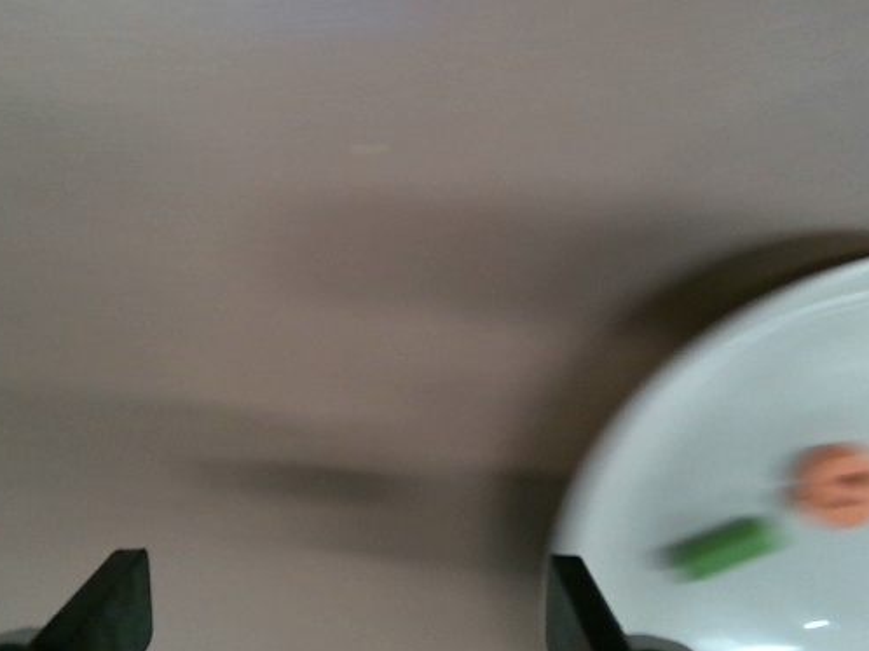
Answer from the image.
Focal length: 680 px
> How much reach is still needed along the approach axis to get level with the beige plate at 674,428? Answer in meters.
0.032m
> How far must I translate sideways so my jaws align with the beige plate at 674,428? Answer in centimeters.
9.0cm right
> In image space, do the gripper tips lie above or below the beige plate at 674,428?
below
